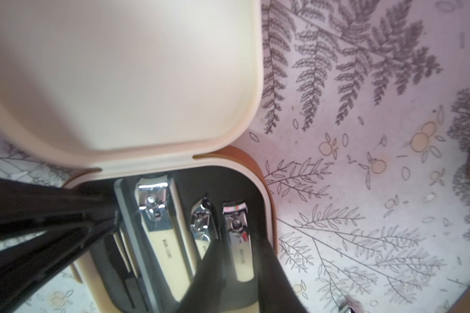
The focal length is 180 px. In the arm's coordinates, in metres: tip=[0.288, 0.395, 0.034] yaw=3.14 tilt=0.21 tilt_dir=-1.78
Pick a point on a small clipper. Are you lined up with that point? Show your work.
Small clipper: at (242, 262)
Spot straight below the gripper: (239, 252)
Offset right in the picture ~ 0.001 m
Offset up in the picture ~ -0.008 m
Picture right, in the arm's axes = (cos(yaw), sin(yaw)) = (cos(3.14), sin(3.14)) = (-1.000, 0.002)
Picture up, in the arm's axes = (-sin(yaw), cos(yaw)) = (-0.002, -1.000)
Move = offset right * picture right + offset up * picture up = 0.001 * (-1.000, 0.002) + (-0.008) * (-0.002, -1.000) = (-0.001, 0.008) m
New position = tip + move = (0.288, 0.395) + (-0.001, 0.008) = (0.287, 0.403) m
Distance to move = sqrt((-0.001)**2 + 0.008**2) = 0.008 m
Lined up (within 0.02 m)? 0.008 < 0.02, so yes
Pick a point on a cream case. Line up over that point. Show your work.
Cream case: at (121, 72)
Spot straight below the gripper: (239, 252)
Offset right in the picture ~ -0.044 m
Offset up in the picture ~ 0.081 m
Picture right, in the arm's axes = (cos(yaw), sin(yaw)) = (cos(3.14), sin(3.14)) = (-1.000, 0.002)
Picture up, in the arm's axes = (-sin(yaw), cos(yaw)) = (-0.002, -1.000)
Move = offset right * picture right + offset up * picture up = -0.044 * (-1.000, 0.002) + 0.081 * (-0.002, -1.000) = (0.044, -0.081) m
New position = tip + move = (0.288, 0.395) + (0.044, -0.081) = (0.332, 0.314) m
Distance to move = sqrt(0.044**2 + (-0.081)**2) = 0.092 m
Lined up already (within 0.02 m)? 0.092 >= 0.02, so no
